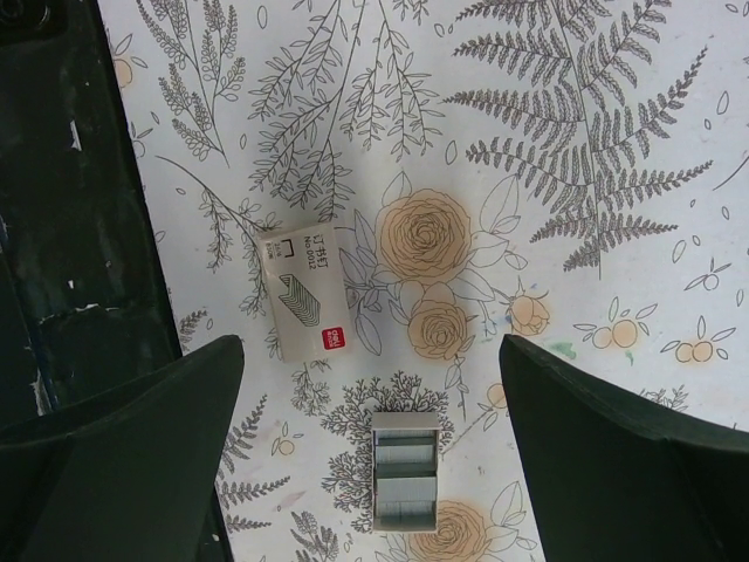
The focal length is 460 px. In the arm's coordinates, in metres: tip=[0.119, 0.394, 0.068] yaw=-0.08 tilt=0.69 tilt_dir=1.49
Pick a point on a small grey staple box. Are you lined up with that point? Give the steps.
Small grey staple box: pixel (404, 436)
Where the gripper would land, going straight down: (373, 308)
Error right in the image ≈ 0.014 m
Error up in the image ≈ -0.057 m
Image right, in the arm's axes = (cos(yaw), sin(yaw)) = (cos(-0.08), sin(-0.08)) = (0.997, -0.080)
Image up, in the arm's axes = (-sin(yaw), cos(yaw)) = (0.080, 0.997)
Move = error right × image right + error up × image up = 0.014 × (0.997, -0.080) + (-0.057) × (0.080, 0.997) = (0.009, -0.058) m
Target = tip + move = (0.119, 0.394) + (0.009, -0.058) = (0.128, 0.336) m
Distance to move = √(0.009² + (-0.058)²) = 0.059 m
Lined up (within 0.02 m)? 0.059 ≥ 0.02, so no
